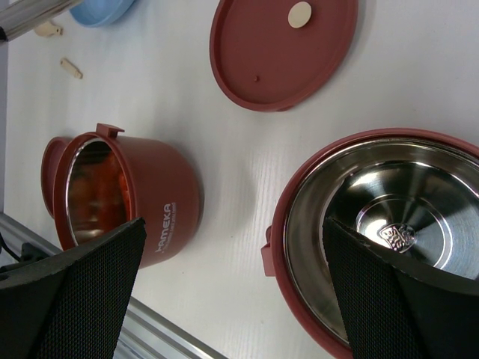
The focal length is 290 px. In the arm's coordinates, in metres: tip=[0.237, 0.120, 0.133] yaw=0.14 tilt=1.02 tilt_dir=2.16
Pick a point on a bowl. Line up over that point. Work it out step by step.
Bowl: at (401, 186)
Going straight down, the gripper lands at: (286, 212)
Gap right in the image: about 0.066 m
Gap up in the image: about 0.019 m
Image right, in the arm's axes = (cos(yaw), sin(yaw)) = (cos(0.14), sin(0.14)) = (0.990, 0.140)
Image up, in the arm's axes = (-sin(yaw), cos(yaw)) = (-0.140, 0.990)
Move = gap right * image right + gap up * image up = 0.066 * (0.990, 0.140) + 0.019 * (-0.140, 0.990) = (0.063, 0.028) m
Goal = tip + move = (0.237, 0.120) + (0.063, 0.028) = (0.300, 0.148) m
Distance to move = sqrt(0.063^2 + 0.028^2) = 0.069 m
Lined up before the move (within 0.02 m)? 0.069 >= 0.02, so no
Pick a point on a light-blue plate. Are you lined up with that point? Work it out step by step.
Light-blue plate: at (92, 13)
Going straight down, the gripper lands at: (286, 212)
Gap right in the image: about -0.332 m
Gap up in the image: about 0.269 m
Image right, in the arm's axes = (cos(yaw), sin(yaw)) = (cos(0.14), sin(0.14)) = (0.990, 0.140)
Image up, in the arm's axes = (-sin(yaw), cos(yaw)) = (-0.140, 0.990)
Move = gap right * image right + gap up * image up = -0.332 * (0.990, 0.140) + 0.269 * (-0.140, 0.990) = (-0.366, 0.220) m
Goal = tip + move = (0.237, 0.120) + (-0.366, 0.220) = (-0.129, 0.340) m
Distance to move = sqrt((-0.366)^2 + 0.220^2) = 0.427 m
Lined up (within 0.02 m)? 0.427 >= 0.02, so no
